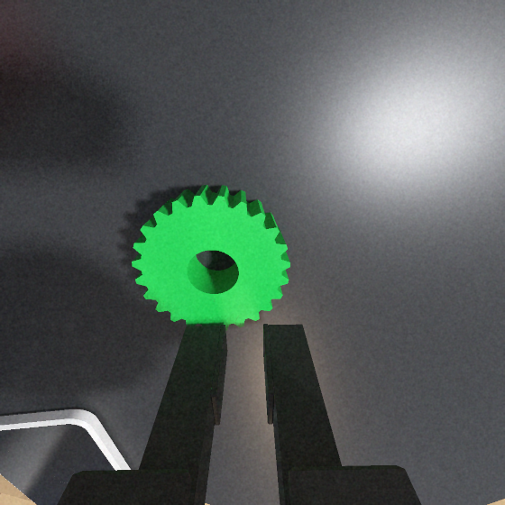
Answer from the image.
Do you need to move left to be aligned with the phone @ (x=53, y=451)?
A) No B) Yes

B)

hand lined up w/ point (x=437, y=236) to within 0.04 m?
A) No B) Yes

A)

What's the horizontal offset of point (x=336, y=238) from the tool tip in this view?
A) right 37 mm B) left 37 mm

A)

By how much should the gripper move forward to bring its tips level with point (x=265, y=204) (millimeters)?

18 mm

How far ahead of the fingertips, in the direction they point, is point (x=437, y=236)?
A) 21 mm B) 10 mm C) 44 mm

A)

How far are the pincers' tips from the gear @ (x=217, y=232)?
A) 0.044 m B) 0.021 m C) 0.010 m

A)

